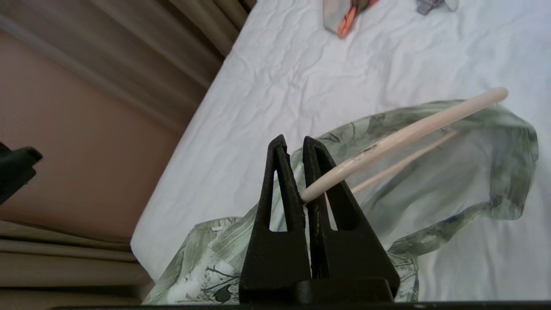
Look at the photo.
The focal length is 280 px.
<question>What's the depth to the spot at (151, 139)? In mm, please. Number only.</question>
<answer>1606</answer>
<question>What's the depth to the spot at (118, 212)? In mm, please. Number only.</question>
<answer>1537</answer>
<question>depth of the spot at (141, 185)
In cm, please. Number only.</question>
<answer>161.0</answer>
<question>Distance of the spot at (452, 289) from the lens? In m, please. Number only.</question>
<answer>0.381</answer>
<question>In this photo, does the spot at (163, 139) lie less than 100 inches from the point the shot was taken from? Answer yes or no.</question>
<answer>Yes.</answer>
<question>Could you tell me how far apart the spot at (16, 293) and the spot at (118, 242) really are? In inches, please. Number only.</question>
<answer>20.9</answer>
